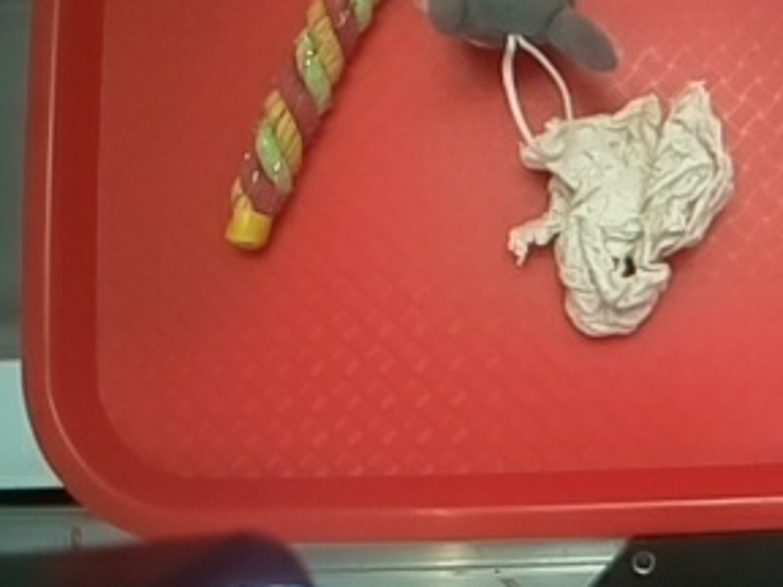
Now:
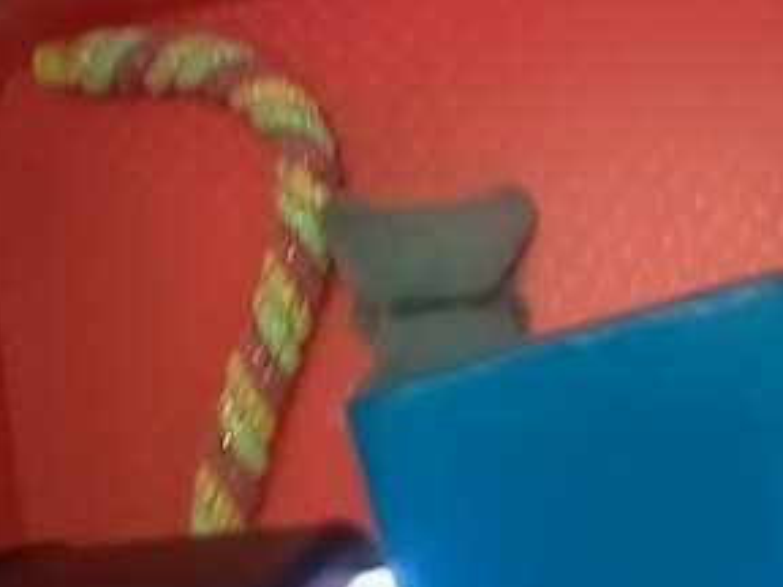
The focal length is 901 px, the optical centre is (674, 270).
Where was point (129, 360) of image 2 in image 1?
[219, 4]
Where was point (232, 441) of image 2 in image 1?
[304, 70]
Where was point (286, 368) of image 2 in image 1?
[360, 18]
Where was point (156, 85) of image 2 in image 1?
out of view
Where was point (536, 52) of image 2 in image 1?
out of view
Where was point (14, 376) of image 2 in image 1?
[113, 9]
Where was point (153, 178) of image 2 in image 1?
out of view
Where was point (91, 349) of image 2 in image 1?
out of view
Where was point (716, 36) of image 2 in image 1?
out of view
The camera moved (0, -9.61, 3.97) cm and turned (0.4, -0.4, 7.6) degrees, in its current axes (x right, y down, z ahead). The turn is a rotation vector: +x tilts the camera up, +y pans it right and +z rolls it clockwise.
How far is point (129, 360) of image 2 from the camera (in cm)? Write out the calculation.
In image 1: (219, 4)
Lens distortion: too large to triangulate
Estimated depth: about 26.7 cm
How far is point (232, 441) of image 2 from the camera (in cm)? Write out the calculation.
In image 1: (304, 70)
Lens distortion: too large to triangulate
Estimated depth: about 25.5 cm
